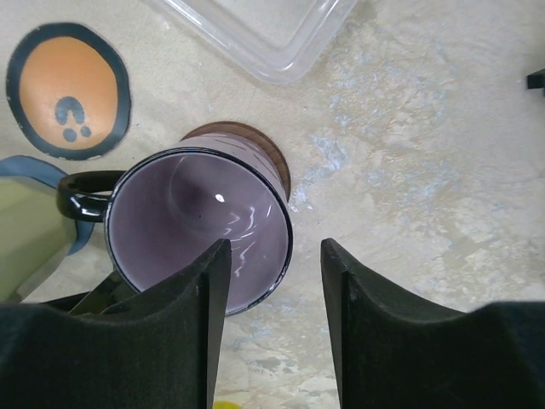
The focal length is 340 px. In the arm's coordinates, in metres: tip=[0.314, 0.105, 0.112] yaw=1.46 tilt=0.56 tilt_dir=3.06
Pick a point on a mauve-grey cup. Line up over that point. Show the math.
Mauve-grey cup: at (196, 193)
Where the gripper would land: (276, 232)
Error right in the picture ~ -0.060 m
Error up in the picture ~ -0.005 m, after correcting for the viewing angle (in raw pixels, the point is above the landing spot)
Picture right, in the arm's axes = (cos(yaw), sin(yaw)) = (cos(1.46), sin(1.46)) = (0.111, 0.994)
Picture up, in the arm's axes = (-sin(yaw), cos(yaw)) = (-0.994, 0.111)
Move = error right * picture right + error up * picture up = -0.060 * (0.111, 0.994) + (-0.005) * (-0.994, 0.111) = (-0.002, -0.060) m
Goal = tip + move = (0.314, 0.105) + (-0.002, -0.060) = (0.312, 0.045) m
Distance to move = sqrt((-0.002)**2 + (-0.060)**2) = 0.060 m
Already lined up (within 0.02 m)? 0.060 >= 0.02, so no
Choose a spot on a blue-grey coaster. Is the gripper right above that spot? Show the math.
Blue-grey coaster: at (20, 165)
Where the gripper would land: (276, 232)
Error right in the picture ~ -0.191 m
Error up in the picture ~ 0.015 m
Picture right, in the arm's axes = (cos(yaw), sin(yaw)) = (cos(1.46), sin(1.46)) = (0.111, 0.994)
Picture up, in the arm's axes = (-sin(yaw), cos(yaw)) = (-0.994, 0.111)
Move = error right * picture right + error up * picture up = -0.191 * (0.111, 0.994) + 0.015 * (-0.994, 0.111) = (-0.036, -0.188) m
Goal = tip + move = (0.314, 0.105) + (-0.036, -0.188) = (0.278, -0.083) m
Distance to move = sqrt((-0.036)**2 + (-0.188)**2) = 0.191 m
Lined up (within 0.02 m)? 0.191 >= 0.02, so no
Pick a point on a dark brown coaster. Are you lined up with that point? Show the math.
Dark brown coaster: at (244, 131)
Where the gripper would land: (276, 232)
Error right in the picture ~ -0.024 m
Error up in the picture ~ 0.040 m
Picture right, in the arm's axes = (cos(yaw), sin(yaw)) = (cos(1.46), sin(1.46)) = (0.111, 0.994)
Picture up, in the arm's axes = (-sin(yaw), cos(yaw)) = (-0.994, 0.111)
Move = error right * picture right + error up * picture up = -0.024 * (0.111, 0.994) + 0.040 * (-0.994, 0.111) = (-0.042, -0.019) m
Goal = tip + move = (0.314, 0.105) + (-0.042, -0.019) = (0.272, 0.086) m
Distance to move = sqrt((-0.042)**2 + (-0.019)**2) = 0.046 m
Lined up (within 0.02 m)? 0.046 >= 0.02, so no
